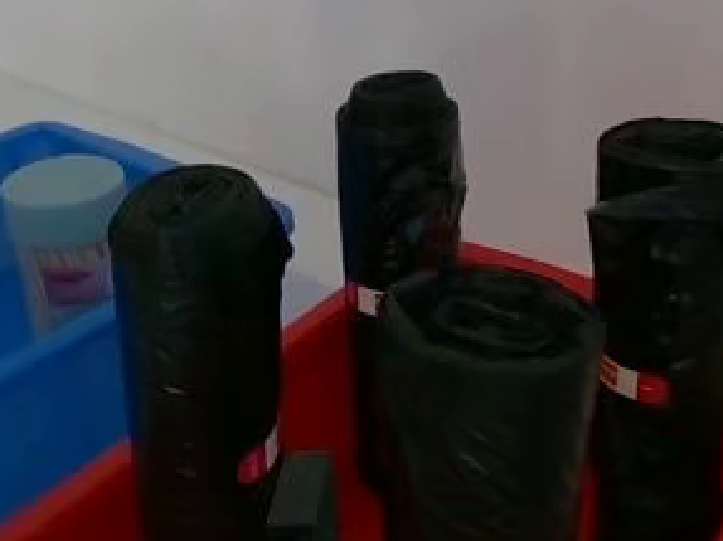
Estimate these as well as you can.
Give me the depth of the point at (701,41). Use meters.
Approx. 0.407 meters.
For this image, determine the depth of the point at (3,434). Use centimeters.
Approx. 36.3 centimeters.
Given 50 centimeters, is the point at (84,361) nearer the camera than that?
Yes.
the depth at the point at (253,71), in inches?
Approx. 23.7 inches.
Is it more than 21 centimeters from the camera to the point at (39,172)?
Yes.
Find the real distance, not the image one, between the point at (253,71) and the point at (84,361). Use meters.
Approx. 0.273 meters.
